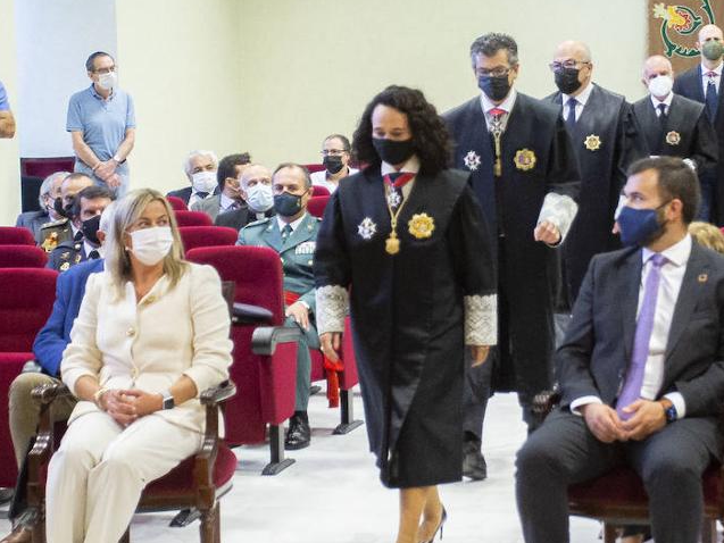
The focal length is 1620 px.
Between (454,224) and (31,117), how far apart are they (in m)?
8.18

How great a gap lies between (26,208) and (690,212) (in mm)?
8246

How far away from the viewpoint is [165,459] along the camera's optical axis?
4334 mm

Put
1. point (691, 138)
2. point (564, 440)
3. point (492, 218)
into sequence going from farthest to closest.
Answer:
point (691, 138)
point (492, 218)
point (564, 440)

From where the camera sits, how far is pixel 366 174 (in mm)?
4607

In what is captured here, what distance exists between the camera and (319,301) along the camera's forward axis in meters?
4.60

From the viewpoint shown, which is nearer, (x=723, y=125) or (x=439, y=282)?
(x=439, y=282)

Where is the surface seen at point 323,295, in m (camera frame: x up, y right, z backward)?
(-0.07, -0.11, -4.57)

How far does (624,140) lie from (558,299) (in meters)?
1.01

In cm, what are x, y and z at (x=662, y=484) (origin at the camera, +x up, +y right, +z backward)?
(-51, 73, -395)

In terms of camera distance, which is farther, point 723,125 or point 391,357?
point 723,125

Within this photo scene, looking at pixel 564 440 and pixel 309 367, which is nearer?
pixel 564 440

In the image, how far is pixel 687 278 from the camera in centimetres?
424

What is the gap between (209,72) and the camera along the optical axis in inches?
545

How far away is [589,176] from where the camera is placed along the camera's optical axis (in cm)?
650

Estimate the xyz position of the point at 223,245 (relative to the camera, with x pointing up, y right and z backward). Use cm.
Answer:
(10, -52, -604)

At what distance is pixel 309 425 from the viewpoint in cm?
670

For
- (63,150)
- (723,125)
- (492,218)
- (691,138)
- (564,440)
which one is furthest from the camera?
(63,150)

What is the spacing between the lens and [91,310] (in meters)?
4.64

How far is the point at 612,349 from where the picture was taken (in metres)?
4.29

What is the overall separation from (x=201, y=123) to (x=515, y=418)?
24.1 ft

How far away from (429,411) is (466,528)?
2.31ft

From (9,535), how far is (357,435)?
193 cm
